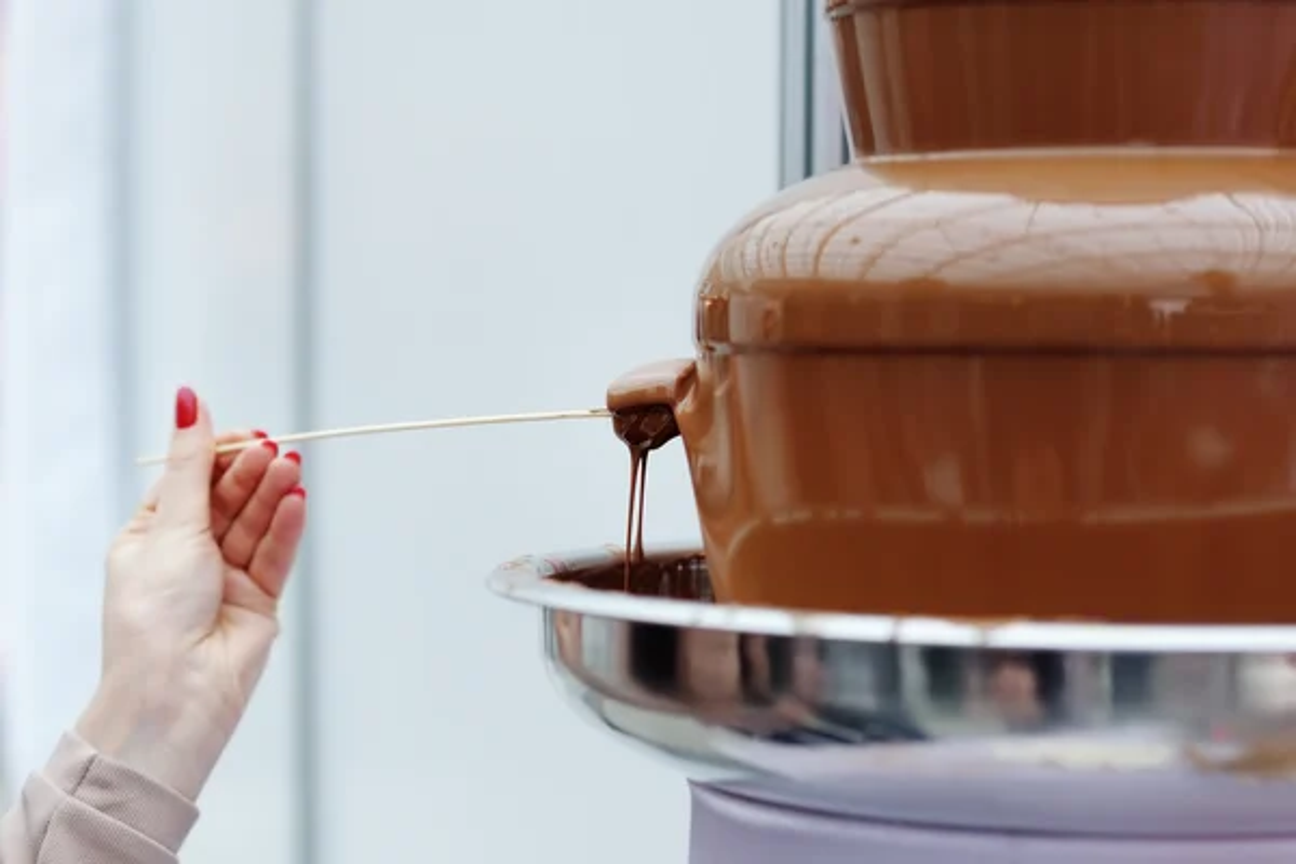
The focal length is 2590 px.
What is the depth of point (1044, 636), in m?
0.92
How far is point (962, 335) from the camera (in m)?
0.98
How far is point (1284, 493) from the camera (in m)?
0.98
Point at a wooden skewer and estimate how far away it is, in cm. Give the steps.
Pixel: (400, 426)
Edge pixels: (137, 461), (608, 413)
Apparent size = sqrt((608 - 137)^2 + (461 - 413)^2) = 473 px
Physical size ≈ 22.0 cm
Depth = focal length * physical size / apparent size = 2590 * 22.0 / 473 = 120.5 cm
